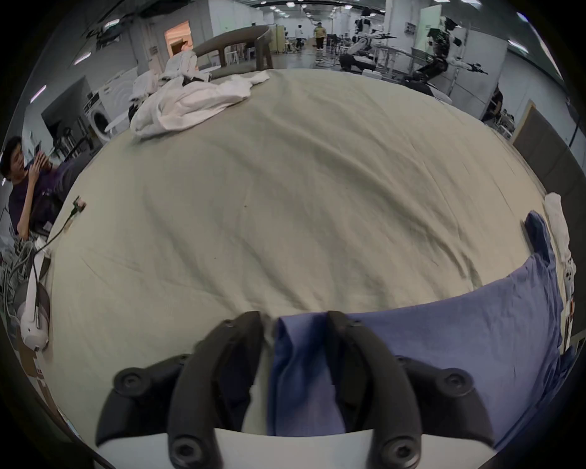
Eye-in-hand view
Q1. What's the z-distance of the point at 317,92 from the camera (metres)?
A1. 0.29 metres

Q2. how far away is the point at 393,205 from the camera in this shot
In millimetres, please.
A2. 137 millimetres

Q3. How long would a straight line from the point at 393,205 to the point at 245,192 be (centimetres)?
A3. 13 centimetres

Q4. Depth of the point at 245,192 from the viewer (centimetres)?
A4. 15 centimetres

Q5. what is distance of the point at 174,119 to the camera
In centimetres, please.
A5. 23 centimetres

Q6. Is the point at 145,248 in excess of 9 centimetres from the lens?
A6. yes

